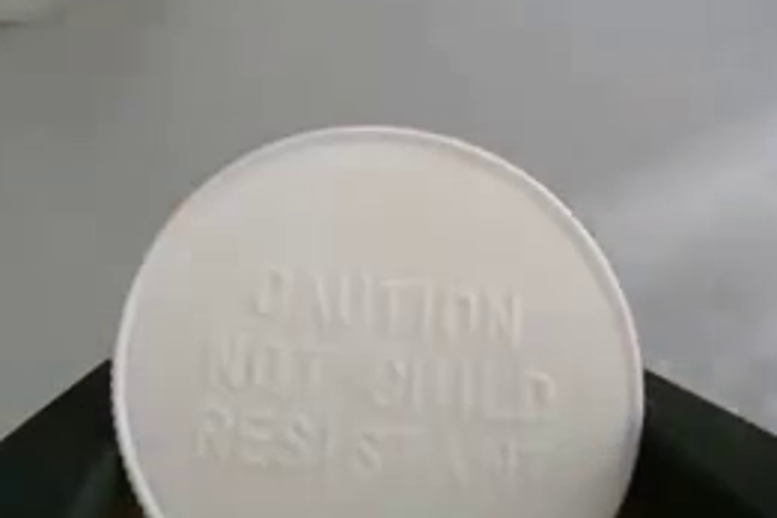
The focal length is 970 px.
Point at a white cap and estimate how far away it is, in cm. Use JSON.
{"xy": [382, 373], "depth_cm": 7.7}
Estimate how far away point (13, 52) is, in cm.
28.6
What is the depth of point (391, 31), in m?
0.300
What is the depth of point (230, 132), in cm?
28.6
